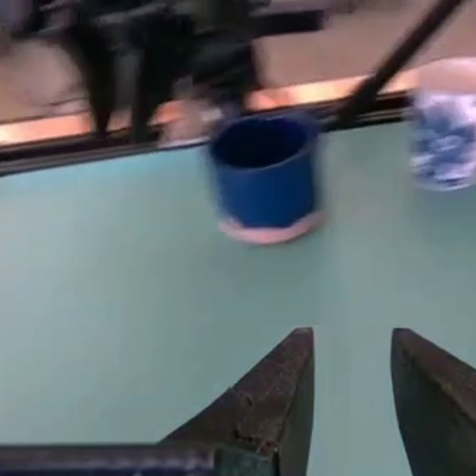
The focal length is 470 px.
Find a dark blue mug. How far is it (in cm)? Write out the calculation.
Location: (263, 145)
Opposite edges: (263, 115), (263, 243)
Size in the image = 243 - 115 = 128 px
True size ≈ 12.5 cm
Distance = focal length × true size / size in the image = 470 × 12.5 / 128 = 45.9 cm
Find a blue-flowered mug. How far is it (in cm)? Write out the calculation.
Location: (462, 84)
Opposite edges: (457, 188), (461, 59)
Size in the image = √((461 - 457)² + (188 - 59)²) = 129 px
True size ≈ 12.4 cm
Distance = focal length × true size / size in the image = 470 × 12.4 / 129 = 45.2 cm
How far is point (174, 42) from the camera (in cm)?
30.6
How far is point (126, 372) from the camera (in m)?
0.357
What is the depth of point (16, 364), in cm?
37.2
